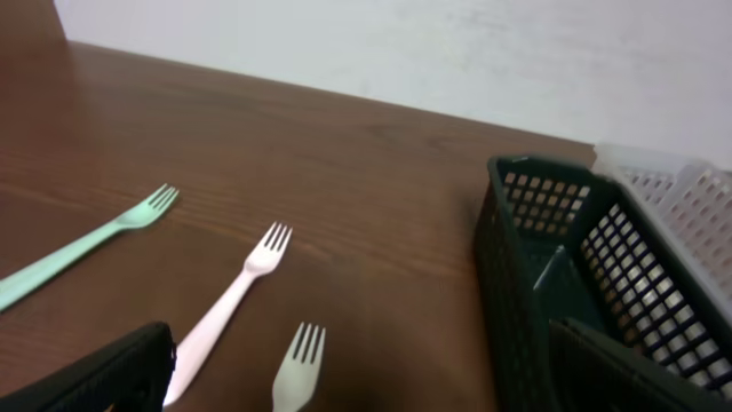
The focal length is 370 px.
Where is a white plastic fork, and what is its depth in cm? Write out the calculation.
Position in the image: (295, 379)
Edge pixels: (280, 365), (318, 374)
Apparent size = sqrt((318 - 280)^2 + (374 - 365)^2) = 39 px
Actual size: about 2.6 cm
Depth = focal length * actual size / apparent size = 370 * 2.6 / 39 = 24.7 cm
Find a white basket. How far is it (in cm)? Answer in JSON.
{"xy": [679, 188], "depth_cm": 39.3}
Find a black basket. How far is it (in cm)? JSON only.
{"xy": [575, 259], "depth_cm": 36.4}
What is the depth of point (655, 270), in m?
0.284
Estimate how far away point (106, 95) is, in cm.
47.8
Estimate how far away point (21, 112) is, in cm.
41.9
